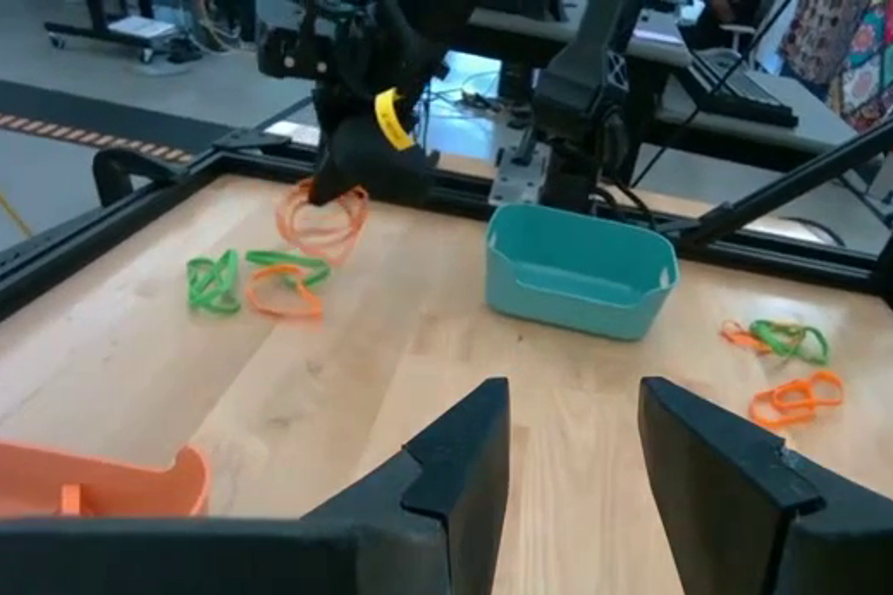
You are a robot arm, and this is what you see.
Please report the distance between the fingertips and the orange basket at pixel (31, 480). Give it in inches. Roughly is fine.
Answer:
11
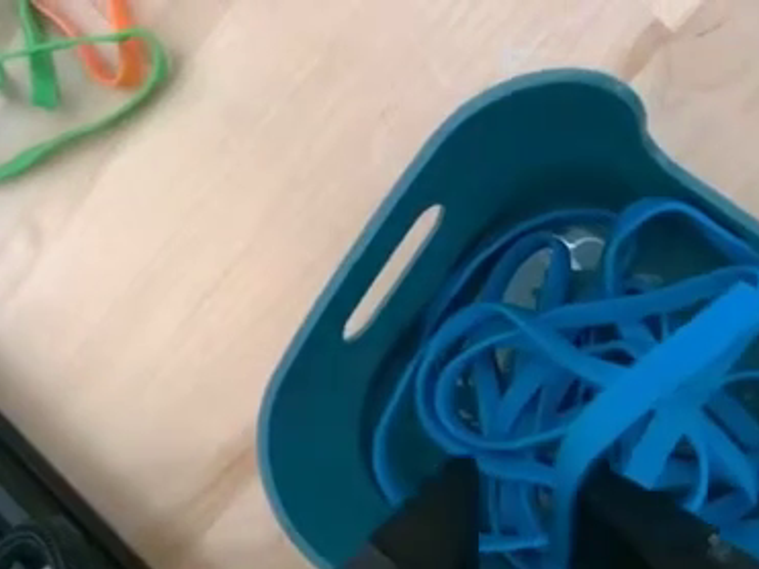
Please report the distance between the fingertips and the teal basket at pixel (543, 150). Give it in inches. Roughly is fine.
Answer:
3
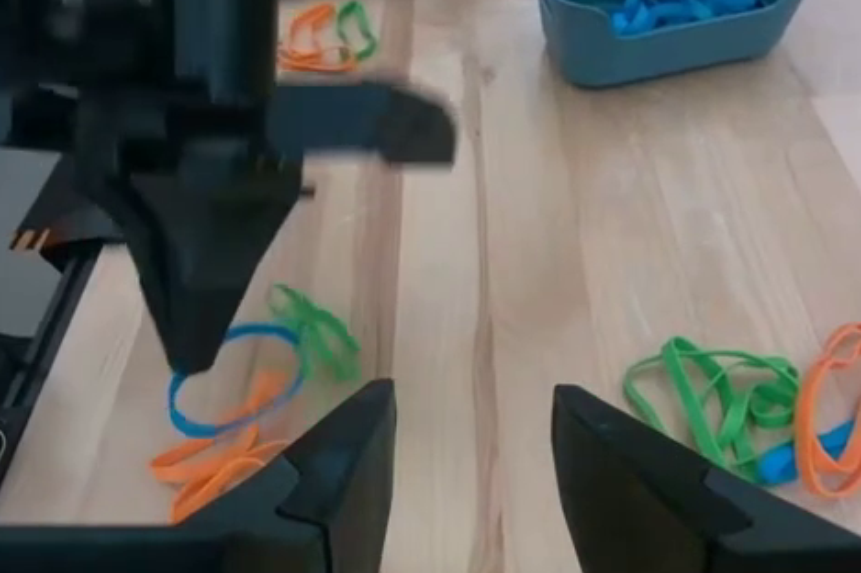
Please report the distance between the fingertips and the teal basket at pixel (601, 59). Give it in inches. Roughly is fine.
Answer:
12
